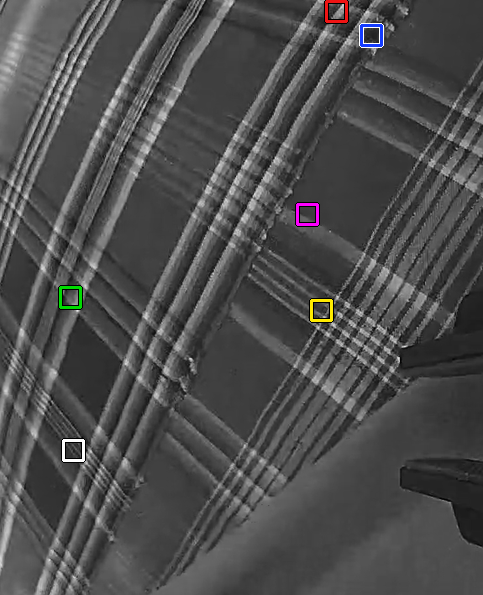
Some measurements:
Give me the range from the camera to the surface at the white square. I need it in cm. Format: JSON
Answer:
{"answer_cm": 22.9}
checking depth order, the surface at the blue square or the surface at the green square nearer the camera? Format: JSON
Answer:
{"answer": "surface at the blue square"}
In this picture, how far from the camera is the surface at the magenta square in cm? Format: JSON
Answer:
{"answer_cm": 16.3}
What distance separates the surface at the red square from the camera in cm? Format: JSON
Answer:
{"answer_cm": 15.9}
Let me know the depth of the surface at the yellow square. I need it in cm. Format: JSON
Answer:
{"answer_cm": 15.9}
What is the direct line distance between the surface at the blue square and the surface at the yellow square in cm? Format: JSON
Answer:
{"answer_cm": 9.3}
